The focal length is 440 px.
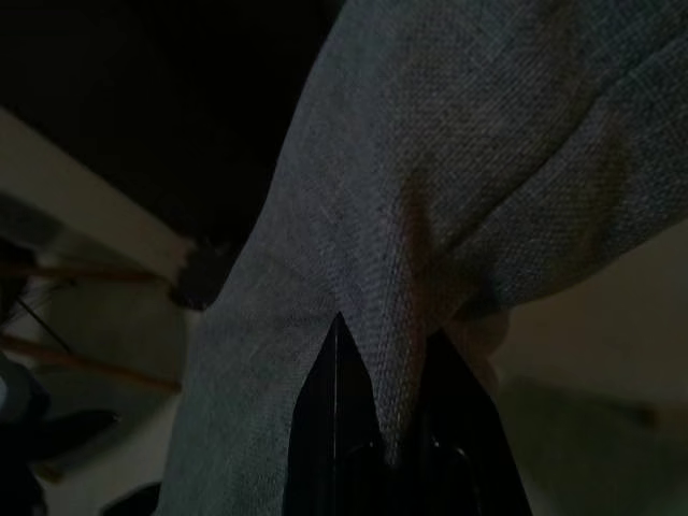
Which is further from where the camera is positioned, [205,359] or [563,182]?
[205,359]

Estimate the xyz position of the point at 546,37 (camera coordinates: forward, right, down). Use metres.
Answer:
(0.062, 0.029, -0.031)

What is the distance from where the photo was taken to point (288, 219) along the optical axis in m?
0.126

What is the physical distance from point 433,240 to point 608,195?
0.027 m

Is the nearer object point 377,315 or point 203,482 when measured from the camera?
point 377,315

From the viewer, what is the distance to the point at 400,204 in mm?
68

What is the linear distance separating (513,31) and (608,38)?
0.013m

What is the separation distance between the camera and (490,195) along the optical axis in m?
0.066

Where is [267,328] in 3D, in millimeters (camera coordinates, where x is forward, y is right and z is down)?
(133, -23, 23)

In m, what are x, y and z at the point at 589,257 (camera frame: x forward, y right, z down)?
(0.073, 0.042, 0.001)

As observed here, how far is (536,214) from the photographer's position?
0.066m

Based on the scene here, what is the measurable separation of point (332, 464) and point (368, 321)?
0.021 metres

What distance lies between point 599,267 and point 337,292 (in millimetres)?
47

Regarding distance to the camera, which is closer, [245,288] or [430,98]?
[430,98]

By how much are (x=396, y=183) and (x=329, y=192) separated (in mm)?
26

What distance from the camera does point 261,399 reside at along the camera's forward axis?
123 mm

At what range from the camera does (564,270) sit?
0.241 ft

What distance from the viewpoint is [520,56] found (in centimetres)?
6.3

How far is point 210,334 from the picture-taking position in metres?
0.161

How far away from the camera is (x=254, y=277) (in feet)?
0.479
